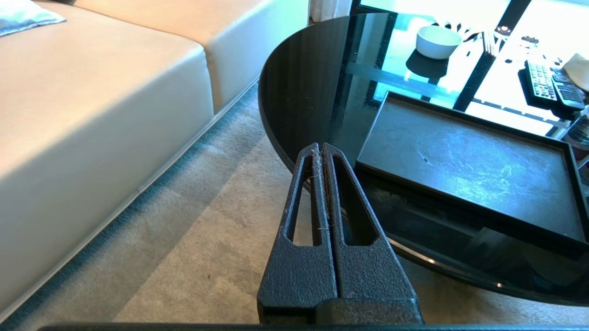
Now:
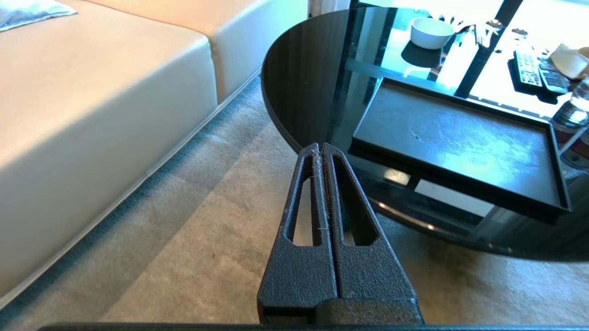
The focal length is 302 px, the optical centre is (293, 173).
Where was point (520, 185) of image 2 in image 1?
[538, 214]
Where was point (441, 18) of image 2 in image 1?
[448, 25]
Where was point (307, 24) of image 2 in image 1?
[306, 32]
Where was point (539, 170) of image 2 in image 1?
[559, 196]
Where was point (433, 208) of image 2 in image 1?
[445, 243]
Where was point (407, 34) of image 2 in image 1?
[412, 42]
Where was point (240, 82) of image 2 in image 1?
[238, 90]
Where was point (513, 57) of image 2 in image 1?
[525, 67]
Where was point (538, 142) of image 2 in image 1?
[556, 164]
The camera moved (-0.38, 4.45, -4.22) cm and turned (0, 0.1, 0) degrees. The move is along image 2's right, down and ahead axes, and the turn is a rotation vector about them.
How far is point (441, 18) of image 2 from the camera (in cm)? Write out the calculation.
Same point in image 1: (448, 25)
Lens distortion: small
Corrected for the turn = (448, 25) rotated by (0, -0.1, 0) degrees = (447, 25)
Shift in y = 25 - 18 = 7 px, too small to triangulate
Depth by eye ≈ 103.3 cm
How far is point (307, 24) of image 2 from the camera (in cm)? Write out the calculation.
Same point in image 1: (306, 32)
Lens distortion: small
Corrected for the turn = (306, 32) rotated by (0, -0.1, 0) degrees = (305, 32)
Shift in y = 32 - 24 = 8 px, too small to triangulate
Depth by eye ≈ 91.9 cm
